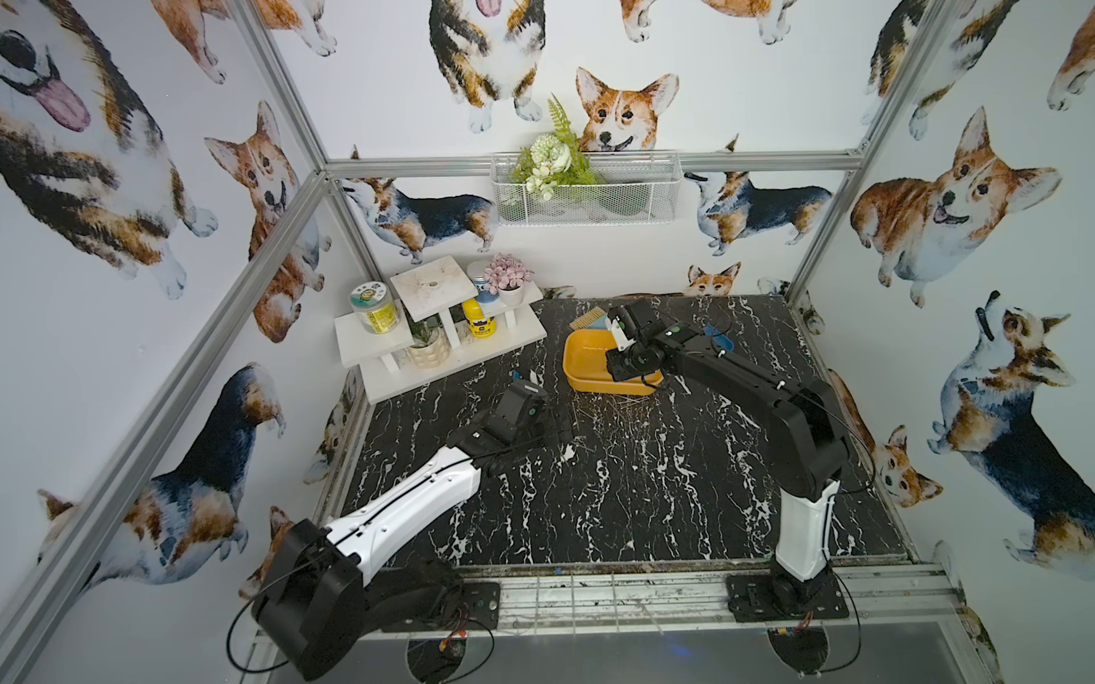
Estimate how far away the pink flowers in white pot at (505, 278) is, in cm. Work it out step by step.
Real span ≈ 9.4 cm
Edges: (487, 267), (523, 289)
Apparent span = sqrt((523 - 487)^2 + (289 - 267)^2) = 42 px
Focal length ≈ 430 px
Distance from the camera = focal length * real span / apparent span = 430 * 9.4 / 42 = 96.2 cm
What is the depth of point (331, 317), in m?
0.98
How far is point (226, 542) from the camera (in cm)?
67.1
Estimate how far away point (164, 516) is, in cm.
57.0
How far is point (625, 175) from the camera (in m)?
0.95
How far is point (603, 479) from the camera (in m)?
0.90
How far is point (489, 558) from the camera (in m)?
0.81
